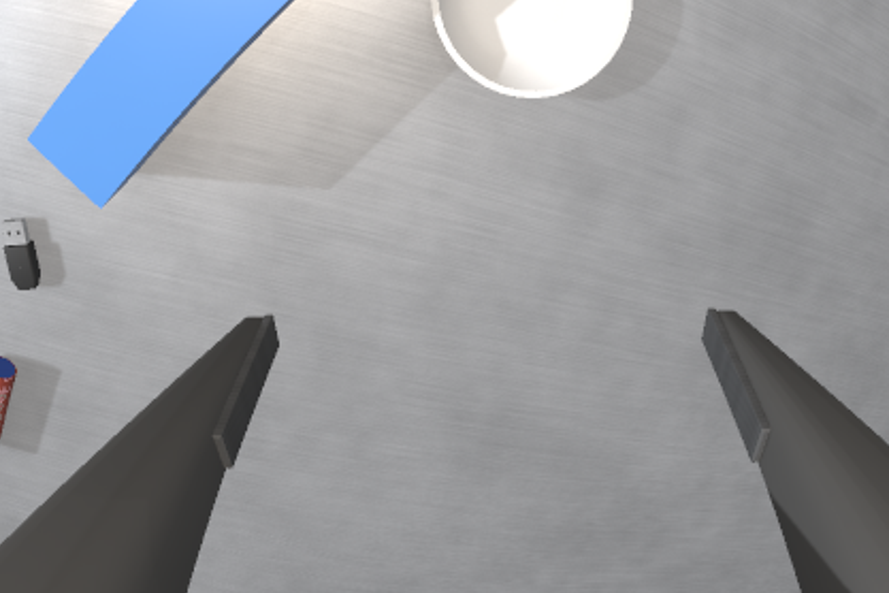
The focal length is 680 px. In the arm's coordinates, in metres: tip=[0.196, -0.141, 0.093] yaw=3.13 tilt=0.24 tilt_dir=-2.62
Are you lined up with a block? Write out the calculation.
Block: at (169, 52)
Spot straight below the gripper: (402, 125)
Gap right in the image ≈ -0.088 m
Gap up in the image ≈ 0.046 m
Image right, in the arm's axes = (cos(yaw), sin(yaw)) = (cos(3.13), sin(3.13)) = (-1.000, 0.012)
Image up, in the arm's axes = (-sin(yaw), cos(yaw)) = (-0.012, -1.000)
Move = gap right × image right + gap up × image up = -0.088 × (-1.000, 0.012) + 0.046 × (-0.012, -1.000) = (0.087, -0.047) m
New position = tip + move = (0.196, -0.141) + (0.087, -0.047) = (0.283, -0.188) m
Length of the move = √(0.087² + (-0.047)²) = 0.099 m
Lined up (within 0.02 m)? 0.099 ≥ 0.02, so no
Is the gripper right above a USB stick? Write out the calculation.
USB stick: at (20, 254)
Spot straight below the gripper: (402, 125)
Gap right in the image ≈ -0.191 m
Gap up in the image ≈ -0.040 m
Image right, in the arm's axes = (cos(yaw), sin(yaw)) = (cos(3.13), sin(3.13)) = (-1.000, 0.012)
Image up, in the arm's axes = (-sin(yaw), cos(yaw)) = (-0.012, -1.000)
Move = gap right × image right + gap up × image up = -0.191 × (-1.000, 0.012) + (-0.040) × (-0.012, -1.000) = (0.191, 0.038) m
New position = tip + move = (0.196, -0.141) + (0.191, 0.038) = (0.387, -0.103) m
Length of the move = √(0.191² + 0.038²) = 0.195 m
Lined up (within 0.02 m)? 0.195 ≥ 0.02, so no
